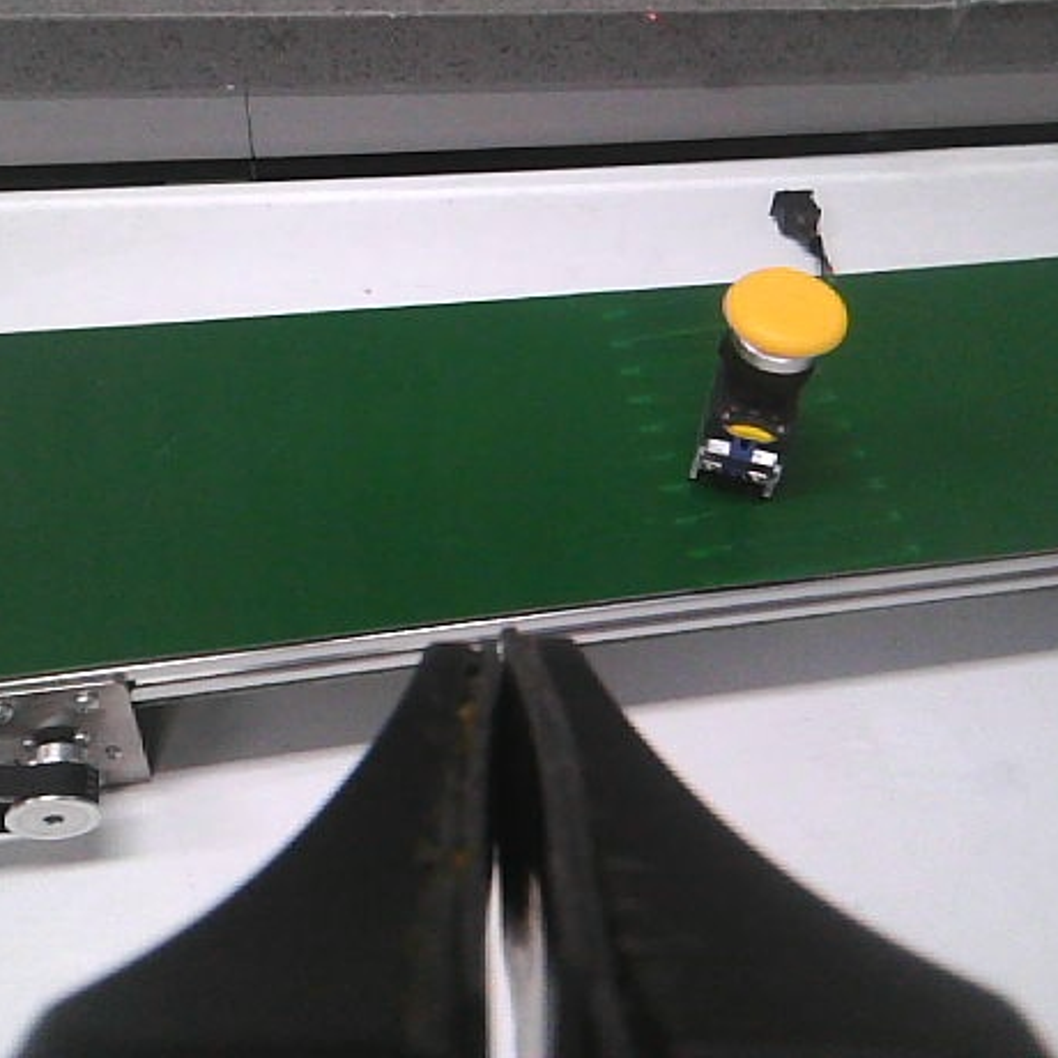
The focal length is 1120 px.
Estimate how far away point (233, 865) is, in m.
0.371
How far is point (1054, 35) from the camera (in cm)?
61.2
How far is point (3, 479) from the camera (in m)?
0.381
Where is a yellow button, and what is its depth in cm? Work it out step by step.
Location: (785, 311)
Opposite edges: (725, 312), (847, 312)
Apparent size = 847 − 725 = 122 px
Actual size ≈ 3.6 cm
Distance = focal length × actual size ÷ apparent size = 1120 × 3.6 ÷ 122 = 33.0 cm
